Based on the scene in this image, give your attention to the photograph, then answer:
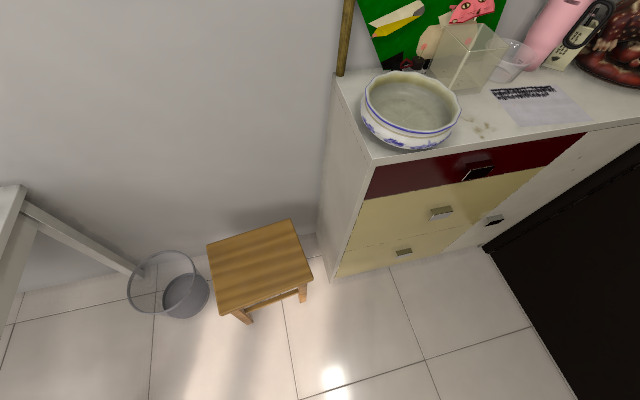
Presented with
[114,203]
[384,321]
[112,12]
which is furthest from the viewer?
[384,321]

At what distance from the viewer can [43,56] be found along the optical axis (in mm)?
516

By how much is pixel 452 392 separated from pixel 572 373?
54.8 centimetres

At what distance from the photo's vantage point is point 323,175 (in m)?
1.041

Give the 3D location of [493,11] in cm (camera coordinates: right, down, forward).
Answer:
(42.0, -45.6, 63.5)

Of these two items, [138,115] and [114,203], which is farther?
[114,203]

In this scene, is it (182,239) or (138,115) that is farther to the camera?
(182,239)

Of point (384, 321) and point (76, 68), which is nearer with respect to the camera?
point (76, 68)

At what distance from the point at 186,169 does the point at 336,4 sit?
64.6 centimetres

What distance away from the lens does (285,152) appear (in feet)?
2.994

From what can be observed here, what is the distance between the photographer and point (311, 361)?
119.9 cm

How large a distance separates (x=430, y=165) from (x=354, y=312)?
3.129ft

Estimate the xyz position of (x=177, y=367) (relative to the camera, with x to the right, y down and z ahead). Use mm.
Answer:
(-628, 738, 1158)

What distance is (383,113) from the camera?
605 millimetres

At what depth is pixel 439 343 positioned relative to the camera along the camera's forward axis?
126.9cm

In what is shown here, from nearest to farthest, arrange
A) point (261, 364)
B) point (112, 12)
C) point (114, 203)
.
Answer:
point (112, 12) < point (114, 203) < point (261, 364)

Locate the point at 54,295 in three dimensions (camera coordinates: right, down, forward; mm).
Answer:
(-1295, 466, 1282)

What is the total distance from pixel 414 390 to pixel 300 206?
3.161 ft

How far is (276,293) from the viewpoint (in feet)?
3.017

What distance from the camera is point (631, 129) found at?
73.0 cm

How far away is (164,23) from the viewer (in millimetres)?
519

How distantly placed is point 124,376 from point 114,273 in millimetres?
492

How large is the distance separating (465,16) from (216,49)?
1.930 feet
